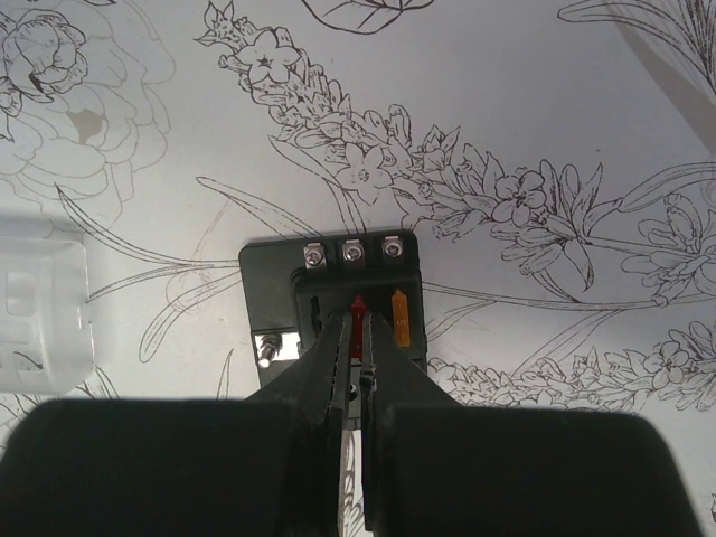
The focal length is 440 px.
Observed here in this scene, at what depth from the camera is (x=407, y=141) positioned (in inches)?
6.55

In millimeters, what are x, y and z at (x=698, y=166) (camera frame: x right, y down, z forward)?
(131, -41, 169)

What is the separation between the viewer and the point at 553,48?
0.158m

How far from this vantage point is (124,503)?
3.0 cm

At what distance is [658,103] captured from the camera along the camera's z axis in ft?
0.535

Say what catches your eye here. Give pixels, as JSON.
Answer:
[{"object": "red fuse", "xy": [358, 308]}]

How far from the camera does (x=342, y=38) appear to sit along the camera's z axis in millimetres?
157

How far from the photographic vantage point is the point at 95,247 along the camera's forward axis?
0.577ft

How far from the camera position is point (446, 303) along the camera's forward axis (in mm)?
182

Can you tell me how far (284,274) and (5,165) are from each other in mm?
116

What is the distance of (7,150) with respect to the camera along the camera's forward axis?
16.7cm

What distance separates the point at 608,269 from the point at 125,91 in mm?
200

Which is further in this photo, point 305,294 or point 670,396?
point 670,396

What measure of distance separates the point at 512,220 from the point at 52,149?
0.593 feet

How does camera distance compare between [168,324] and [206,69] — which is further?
[168,324]

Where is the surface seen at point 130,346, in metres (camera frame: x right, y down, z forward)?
(-0.099, 0.032, 0.186)

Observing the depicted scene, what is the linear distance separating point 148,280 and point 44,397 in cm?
7.4
